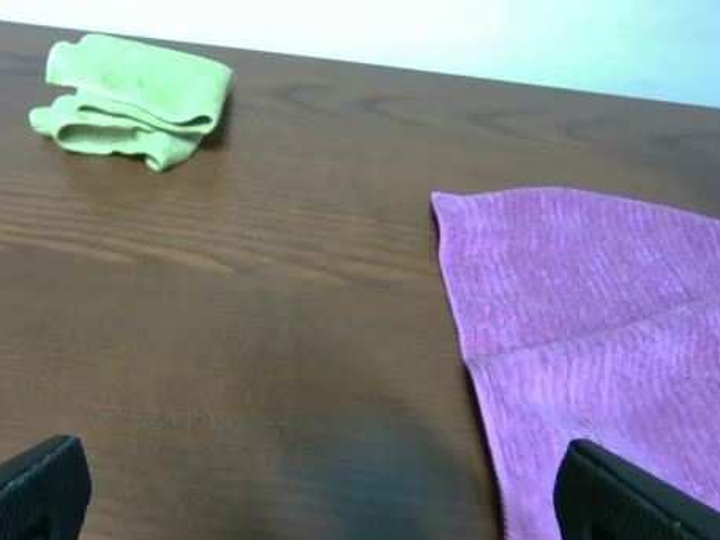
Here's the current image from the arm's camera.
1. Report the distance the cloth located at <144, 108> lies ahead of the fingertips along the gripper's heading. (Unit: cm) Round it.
around 32 cm
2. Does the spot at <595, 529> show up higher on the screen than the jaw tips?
no
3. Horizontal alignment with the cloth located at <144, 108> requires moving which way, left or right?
left
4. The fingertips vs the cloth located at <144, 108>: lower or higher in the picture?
lower
